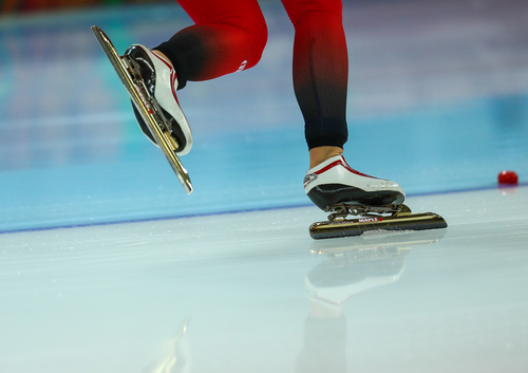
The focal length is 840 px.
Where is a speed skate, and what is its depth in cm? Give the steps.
Position in the image: (145, 106)
Endpoints: (94, 25), (191, 192)
Apparent span = √((191 − 94)² + (192 − 25)²) = 193 px
Actual span ≈ 40.0 cm
Depth = focal length × actual span ÷ apparent span = 840 × 40.0 ÷ 193 = 174.1 cm
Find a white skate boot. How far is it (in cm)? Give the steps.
Position in the image: (162, 94)
Endpoints: (142, 45), (186, 153)
Apparent span = √((186 − 142)² + (153 − 45)²) = 117 px
Actual span ≈ 24.4 cm
Depth = focal length × actual span ÷ apparent span = 840 × 24.4 ÷ 117 = 175.2 cm
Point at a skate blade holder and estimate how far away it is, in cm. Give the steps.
Position in the image: (373, 221)
Endpoints: (309, 226), (442, 218)
Apparent span = √((442 − 309)² + (226 − 218)²) = 133 px
Actual span ≈ 29.1 cm
Depth = focal length × actual span ÷ apparent span = 840 × 29.1 ÷ 133 = 183.8 cm
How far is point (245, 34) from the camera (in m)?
1.986
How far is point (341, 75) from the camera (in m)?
1.933
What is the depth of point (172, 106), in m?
1.751
